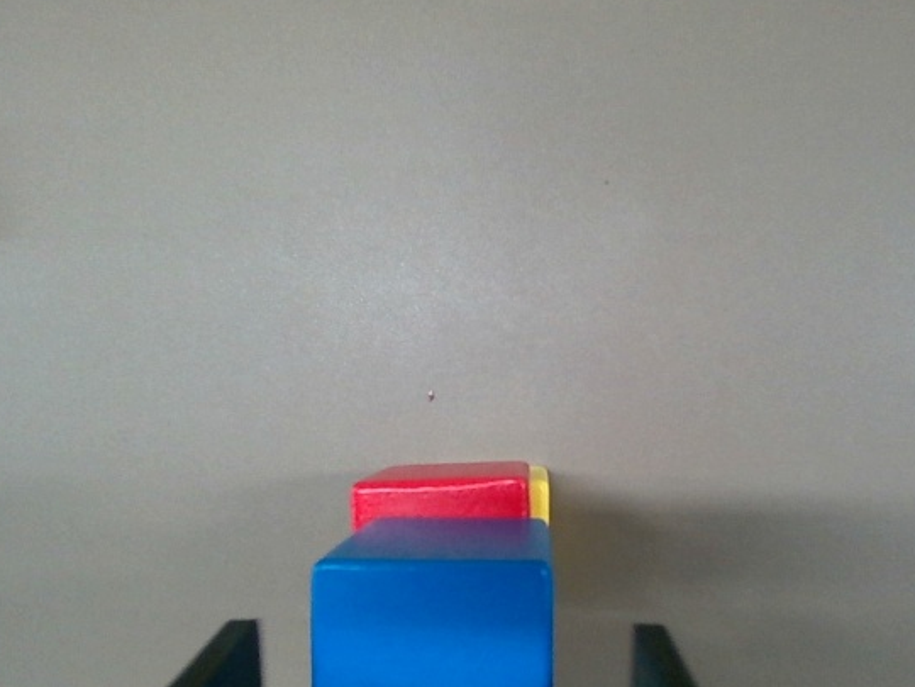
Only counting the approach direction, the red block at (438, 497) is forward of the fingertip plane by 2.9 cm.
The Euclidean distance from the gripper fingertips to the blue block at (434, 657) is 2.8 cm.
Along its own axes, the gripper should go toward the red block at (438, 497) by 0.6 cm to the left and 3.0 cm up.
